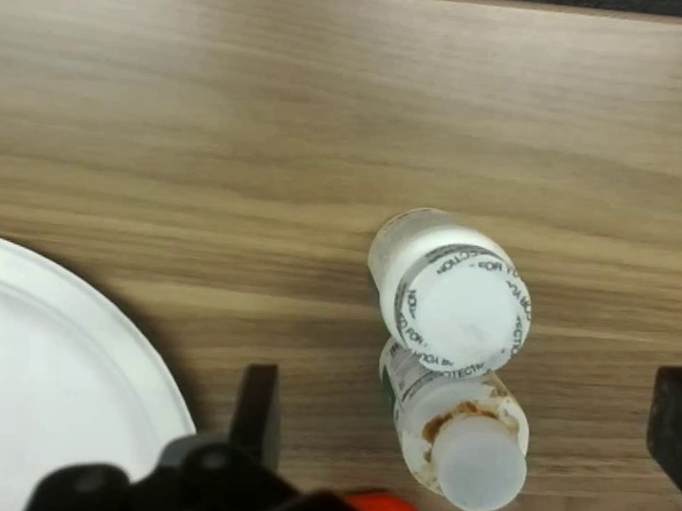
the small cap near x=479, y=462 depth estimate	20.6 centimeters.
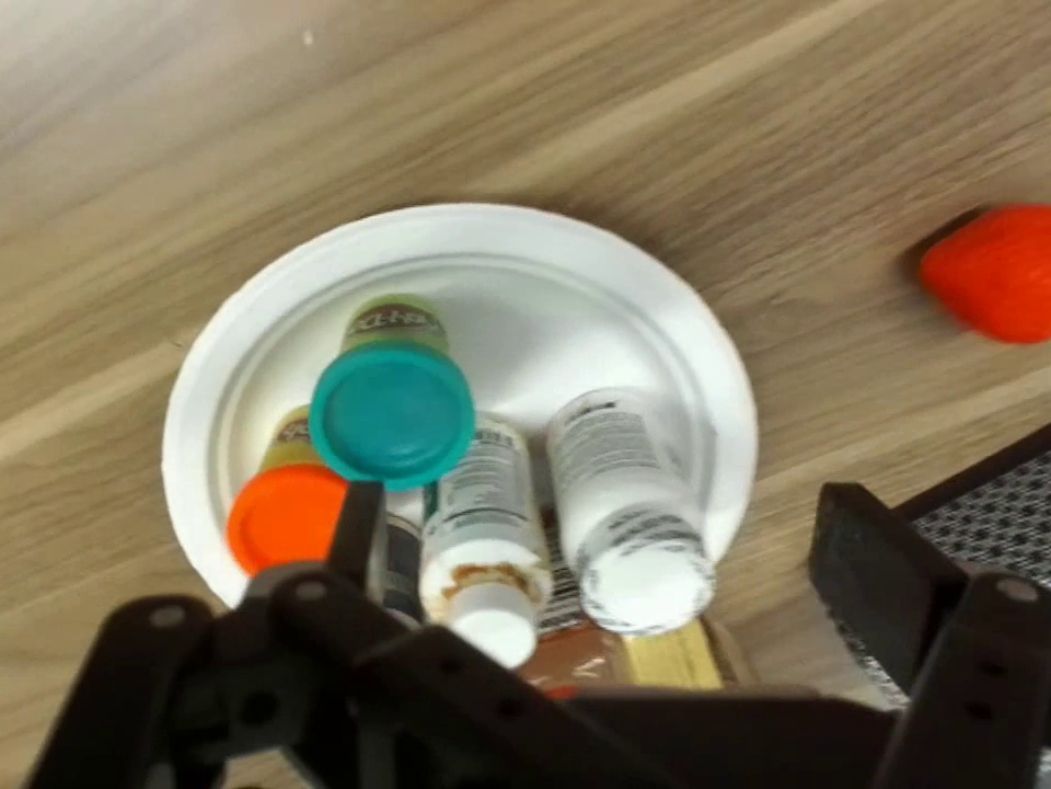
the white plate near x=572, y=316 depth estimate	28.5 centimeters.
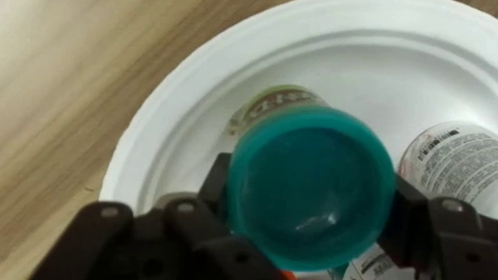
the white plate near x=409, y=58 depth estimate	19.9 centimeters.
